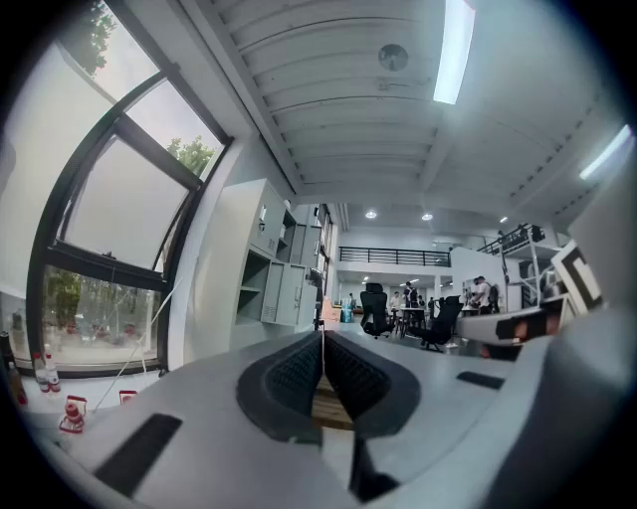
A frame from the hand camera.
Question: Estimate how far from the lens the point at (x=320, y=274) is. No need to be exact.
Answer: I'd estimate 349 centimetres.

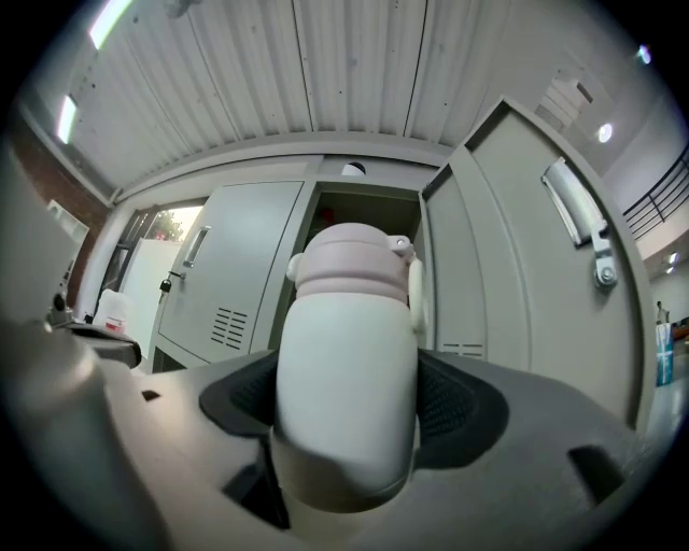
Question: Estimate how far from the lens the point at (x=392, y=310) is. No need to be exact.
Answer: I'd estimate 6 centimetres.

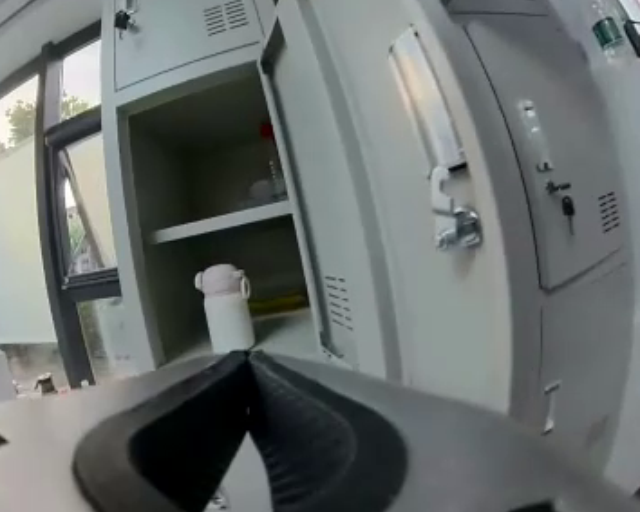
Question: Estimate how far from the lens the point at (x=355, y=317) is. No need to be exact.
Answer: I'd estimate 27 centimetres.

